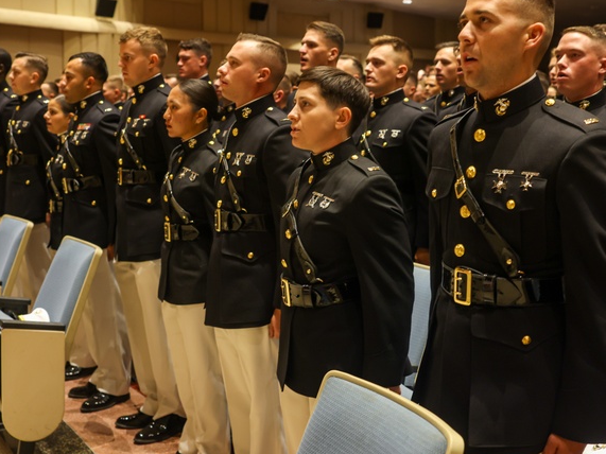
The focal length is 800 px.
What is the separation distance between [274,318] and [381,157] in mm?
1162

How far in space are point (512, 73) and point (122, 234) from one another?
2427 mm

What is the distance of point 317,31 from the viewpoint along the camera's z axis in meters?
3.46

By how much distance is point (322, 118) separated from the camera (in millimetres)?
2281

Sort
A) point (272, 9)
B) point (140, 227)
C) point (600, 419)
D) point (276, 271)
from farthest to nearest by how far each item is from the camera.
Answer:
point (272, 9)
point (140, 227)
point (276, 271)
point (600, 419)

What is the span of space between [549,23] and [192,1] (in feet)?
48.6

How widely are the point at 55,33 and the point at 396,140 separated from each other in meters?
11.5

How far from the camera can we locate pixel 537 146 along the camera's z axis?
1.60 metres

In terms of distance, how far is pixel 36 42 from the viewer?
13511mm

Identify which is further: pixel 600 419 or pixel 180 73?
pixel 180 73

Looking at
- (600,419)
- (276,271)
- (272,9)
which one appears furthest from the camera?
(272,9)

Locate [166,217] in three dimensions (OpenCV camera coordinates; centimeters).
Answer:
(-55, -4, 327)

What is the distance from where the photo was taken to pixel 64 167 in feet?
13.8

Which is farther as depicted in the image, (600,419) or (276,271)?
(276,271)

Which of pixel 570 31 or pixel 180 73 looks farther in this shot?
pixel 180 73

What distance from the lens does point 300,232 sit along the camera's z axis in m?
2.27

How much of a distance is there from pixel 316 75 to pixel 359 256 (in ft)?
1.82

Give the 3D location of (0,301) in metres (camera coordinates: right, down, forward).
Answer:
(-1.36, 0.34, 3.64)

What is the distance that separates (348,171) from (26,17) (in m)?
12.1

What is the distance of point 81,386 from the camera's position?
4.20m

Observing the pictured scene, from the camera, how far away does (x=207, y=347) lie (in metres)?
3.20

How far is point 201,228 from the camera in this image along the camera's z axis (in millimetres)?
3192

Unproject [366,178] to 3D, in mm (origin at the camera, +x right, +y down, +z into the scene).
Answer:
(173, -131, 2179)
